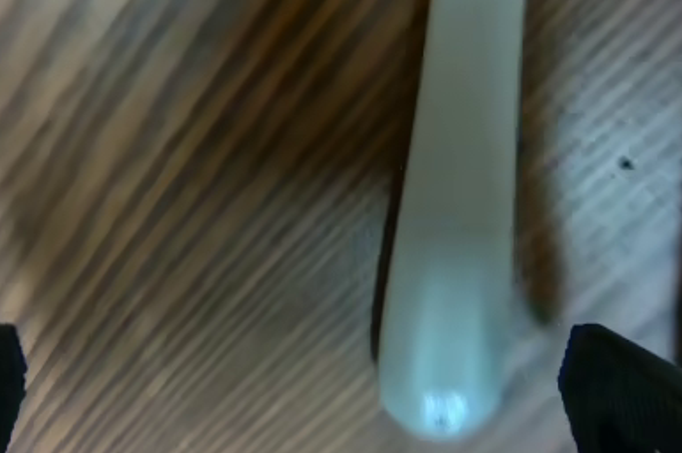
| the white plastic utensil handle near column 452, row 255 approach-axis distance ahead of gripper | 0.4 in. |
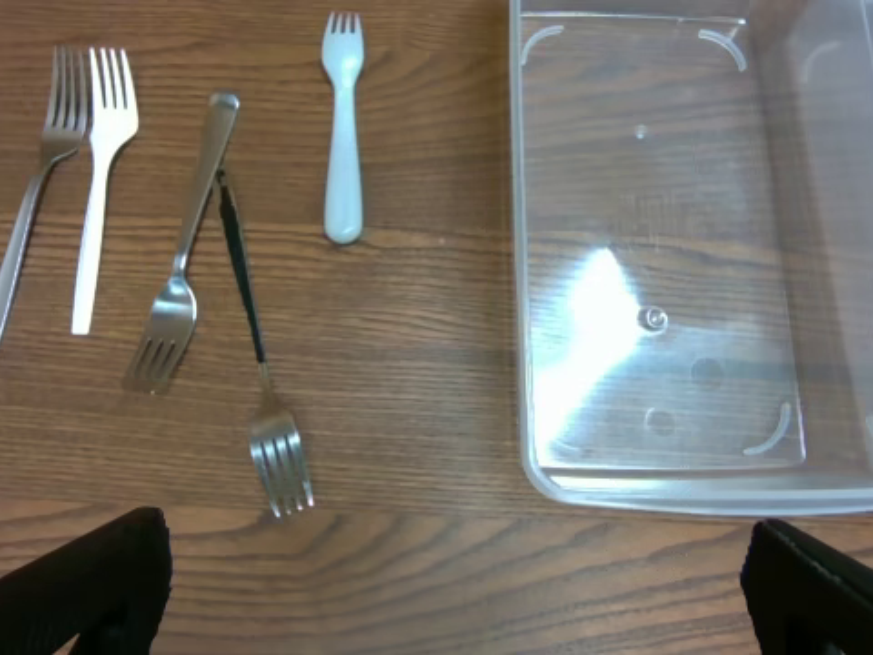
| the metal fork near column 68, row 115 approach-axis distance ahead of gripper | 11.9 in. |
